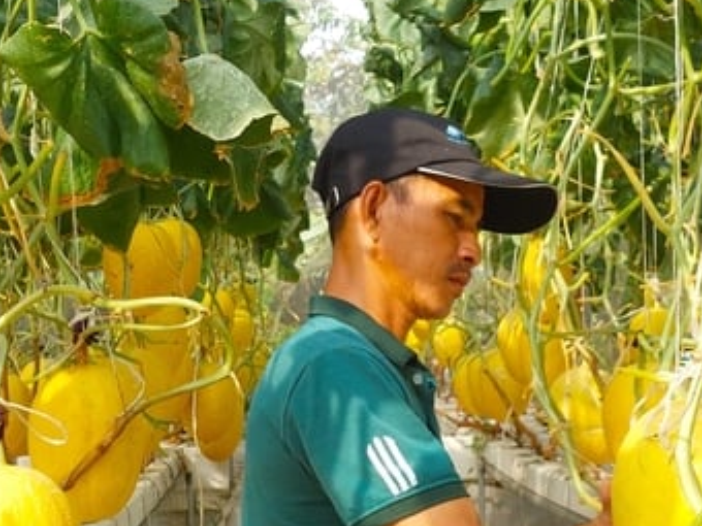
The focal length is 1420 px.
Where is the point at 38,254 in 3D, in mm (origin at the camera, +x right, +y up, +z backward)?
(-477, 12, -2173)

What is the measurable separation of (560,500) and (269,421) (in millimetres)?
2239

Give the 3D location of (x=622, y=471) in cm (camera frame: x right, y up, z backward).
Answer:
(26, -20, -134)

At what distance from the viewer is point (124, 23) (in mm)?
1609

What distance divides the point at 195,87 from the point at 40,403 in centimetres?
63

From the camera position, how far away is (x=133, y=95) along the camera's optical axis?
1.65 metres

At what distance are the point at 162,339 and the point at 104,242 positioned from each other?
0.59m

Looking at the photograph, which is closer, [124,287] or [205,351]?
[124,287]

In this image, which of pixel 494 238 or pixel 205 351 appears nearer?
pixel 205 351

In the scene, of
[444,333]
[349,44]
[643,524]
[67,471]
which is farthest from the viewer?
[349,44]

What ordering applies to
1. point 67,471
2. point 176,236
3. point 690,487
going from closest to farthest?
point 690,487 → point 67,471 → point 176,236

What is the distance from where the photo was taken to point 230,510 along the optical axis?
7022mm

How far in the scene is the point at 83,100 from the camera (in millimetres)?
1593

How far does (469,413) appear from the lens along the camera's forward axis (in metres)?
5.63

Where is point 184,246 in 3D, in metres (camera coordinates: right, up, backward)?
(-0.30, 0.03, -2.59)

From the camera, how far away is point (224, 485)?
708cm

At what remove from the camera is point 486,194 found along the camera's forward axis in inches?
78.7

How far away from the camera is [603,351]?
3.34 meters

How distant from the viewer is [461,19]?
349 centimetres

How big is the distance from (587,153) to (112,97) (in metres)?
1.95

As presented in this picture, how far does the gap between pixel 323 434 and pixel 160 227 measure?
1049 millimetres

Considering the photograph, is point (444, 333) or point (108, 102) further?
point (444, 333)

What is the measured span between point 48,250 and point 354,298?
1121 mm
